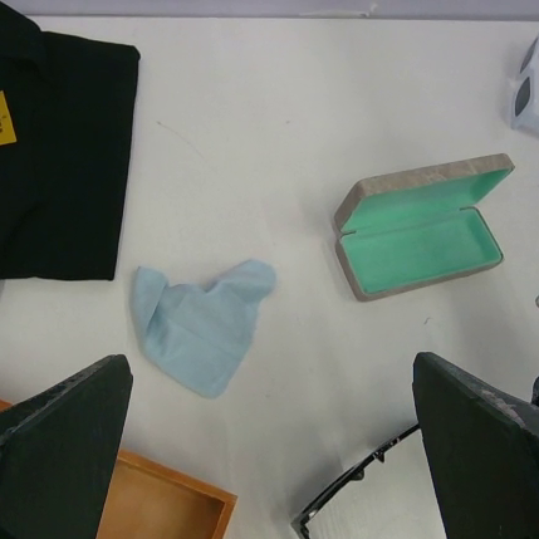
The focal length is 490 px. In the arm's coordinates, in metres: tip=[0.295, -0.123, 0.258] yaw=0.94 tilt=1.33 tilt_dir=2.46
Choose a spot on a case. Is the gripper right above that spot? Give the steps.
Case: pixel (412, 229)
Where the gripper would land: (208, 463)
Error right in the image ≈ 0.187 m
Error up in the image ≈ 0.219 m
Image right, in the arm's axes = (cos(yaw), sin(yaw)) = (cos(0.94), sin(0.94)) = (0.590, 0.808)
Image up, in the arm's axes = (-sin(yaw), cos(yaw)) = (-0.808, 0.590)
Move = error right × image right + error up × image up = 0.187 × (0.590, 0.808) + 0.219 × (-0.808, 0.590) = (-0.067, 0.280) m
Goal = tip + move = (0.295, -0.123) + (-0.067, 0.280) = (0.228, 0.157) m
Length of the move = √((-0.067)² + 0.280²) = 0.288 m
Lined up (within 0.02 m)? 0.288 ≥ 0.02, so no
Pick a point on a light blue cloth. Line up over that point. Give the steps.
Light blue cloth: pixel (195, 332)
Where the gripper would land: (208, 463)
Error right in the image ≈ -0.016 m
Error up in the image ≈ 0.100 m
Image right, in the arm's axes = (cos(yaw), sin(yaw)) = (cos(0.94), sin(0.94)) = (0.590, 0.808)
Image up, in the arm's axes = (-sin(yaw), cos(yaw)) = (-0.808, 0.590)
Move = error right × image right + error up × image up = -0.016 × (0.590, 0.808) + 0.100 × (-0.808, 0.590) = (-0.090, 0.046) m
Goal = tip + move = (0.295, -0.123) + (-0.090, 0.046) = (0.205, -0.077) m
Length of the move = √((-0.090)² + 0.046²) = 0.101 m
Lined up before moving (within 0.02 m)? 0.101 ≥ 0.02, so no
